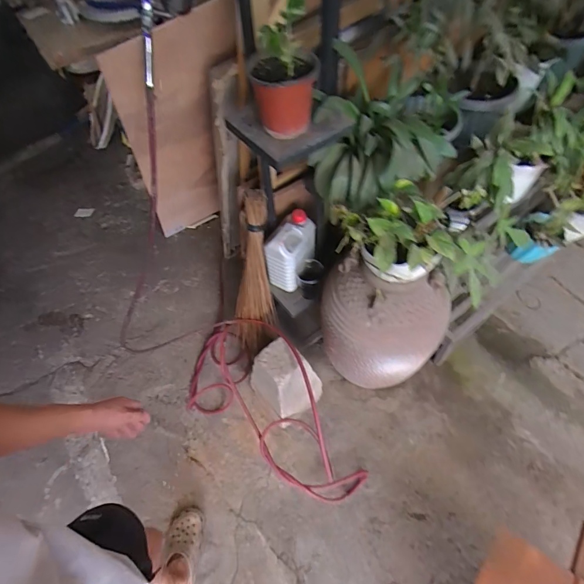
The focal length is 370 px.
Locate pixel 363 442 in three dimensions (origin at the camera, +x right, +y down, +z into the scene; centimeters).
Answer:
(24.8, 52.3, 127.1)

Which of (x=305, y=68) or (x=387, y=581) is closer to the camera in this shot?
(x=305, y=68)

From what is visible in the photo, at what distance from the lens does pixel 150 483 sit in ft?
4.070

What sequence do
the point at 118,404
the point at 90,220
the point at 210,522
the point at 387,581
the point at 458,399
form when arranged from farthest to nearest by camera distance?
the point at 90,220, the point at 458,399, the point at 210,522, the point at 387,581, the point at 118,404

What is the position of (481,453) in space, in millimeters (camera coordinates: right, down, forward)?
(646, 550, 1246)

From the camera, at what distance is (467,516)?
3.768 feet

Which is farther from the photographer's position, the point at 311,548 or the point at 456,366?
the point at 456,366

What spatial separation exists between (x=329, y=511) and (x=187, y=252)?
130.9 centimetres

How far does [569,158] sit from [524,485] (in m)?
1.057

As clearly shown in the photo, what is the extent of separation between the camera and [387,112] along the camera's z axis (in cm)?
89.3

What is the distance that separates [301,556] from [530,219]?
1.445m

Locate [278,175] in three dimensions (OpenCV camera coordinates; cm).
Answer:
(-4.3, -36.4, 114.4)

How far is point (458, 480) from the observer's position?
1.204 m

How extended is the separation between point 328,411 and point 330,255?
2.024 feet

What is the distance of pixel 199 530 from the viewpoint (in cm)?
114.5

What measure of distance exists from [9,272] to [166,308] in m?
0.887

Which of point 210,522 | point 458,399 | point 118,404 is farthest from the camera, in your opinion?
point 458,399

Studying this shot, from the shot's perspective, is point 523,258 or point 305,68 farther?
point 523,258

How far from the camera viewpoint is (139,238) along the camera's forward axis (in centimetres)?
181.7

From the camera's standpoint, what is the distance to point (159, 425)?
1.341 m

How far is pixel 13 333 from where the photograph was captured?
162.1 cm

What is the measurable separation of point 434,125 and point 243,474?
1.223m

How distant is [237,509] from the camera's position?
47.15 inches
